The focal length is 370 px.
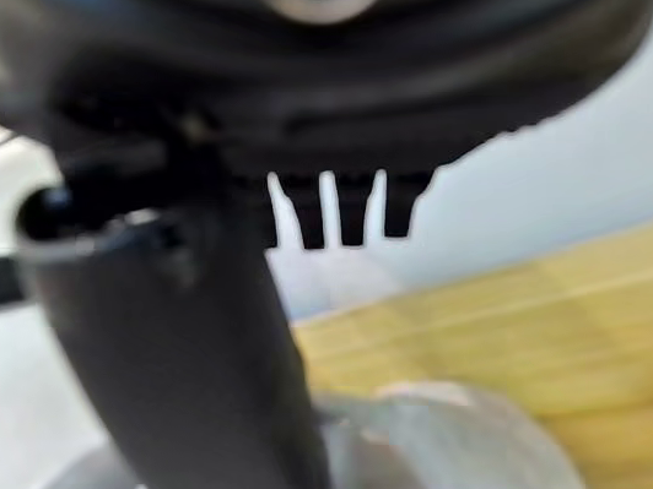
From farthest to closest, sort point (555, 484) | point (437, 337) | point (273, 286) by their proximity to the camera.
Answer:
point (437, 337) → point (555, 484) → point (273, 286)

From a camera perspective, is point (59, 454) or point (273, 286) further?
point (59, 454)

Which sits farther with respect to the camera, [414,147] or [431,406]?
[431,406]

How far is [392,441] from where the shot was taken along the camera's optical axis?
0.286ft

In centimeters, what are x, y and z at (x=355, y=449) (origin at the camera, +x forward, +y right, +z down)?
(8.2, 0.7, 4.5)

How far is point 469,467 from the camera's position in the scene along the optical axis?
3.62 inches

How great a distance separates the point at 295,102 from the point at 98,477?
11.5 cm

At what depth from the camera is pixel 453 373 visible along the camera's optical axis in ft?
0.534

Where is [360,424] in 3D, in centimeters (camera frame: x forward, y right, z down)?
(9.0, 0.8, 4.4)

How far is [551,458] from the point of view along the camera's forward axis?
0.123m

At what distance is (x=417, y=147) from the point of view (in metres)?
0.064

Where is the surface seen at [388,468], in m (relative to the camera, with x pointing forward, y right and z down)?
(0.081, 0.014, 0.049)

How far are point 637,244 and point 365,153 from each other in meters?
0.123

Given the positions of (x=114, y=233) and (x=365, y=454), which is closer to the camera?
(x=114, y=233)

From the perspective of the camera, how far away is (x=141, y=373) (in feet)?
0.164

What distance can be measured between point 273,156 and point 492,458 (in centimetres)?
10.1

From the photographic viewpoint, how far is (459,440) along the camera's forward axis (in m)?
0.098

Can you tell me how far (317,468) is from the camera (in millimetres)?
73

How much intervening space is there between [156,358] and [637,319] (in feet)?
0.512

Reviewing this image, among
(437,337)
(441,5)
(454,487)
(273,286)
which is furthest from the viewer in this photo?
(437,337)

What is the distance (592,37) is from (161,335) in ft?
0.212

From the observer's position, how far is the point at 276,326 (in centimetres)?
6.2
